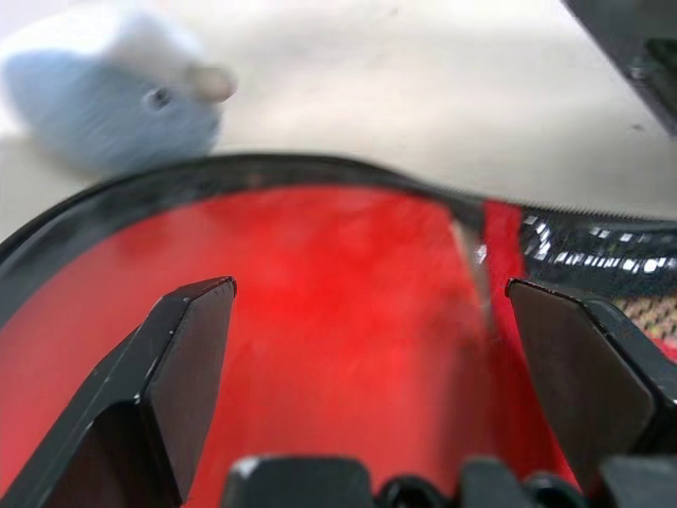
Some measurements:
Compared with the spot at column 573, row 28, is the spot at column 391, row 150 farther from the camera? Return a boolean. False
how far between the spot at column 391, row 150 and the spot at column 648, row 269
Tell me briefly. Approximately 119 millimetres.
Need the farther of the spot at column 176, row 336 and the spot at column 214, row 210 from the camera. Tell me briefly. The spot at column 214, row 210 is further away.
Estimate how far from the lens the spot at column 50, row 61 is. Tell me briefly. 147 millimetres.
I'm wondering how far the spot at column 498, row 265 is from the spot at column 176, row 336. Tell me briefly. They're about 106 millimetres apart.
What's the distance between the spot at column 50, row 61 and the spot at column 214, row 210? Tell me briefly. They're about 77 millimetres apart.
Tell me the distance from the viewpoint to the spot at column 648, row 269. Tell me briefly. 132 millimetres.
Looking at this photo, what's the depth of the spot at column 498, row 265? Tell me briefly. Maybe 138 millimetres.
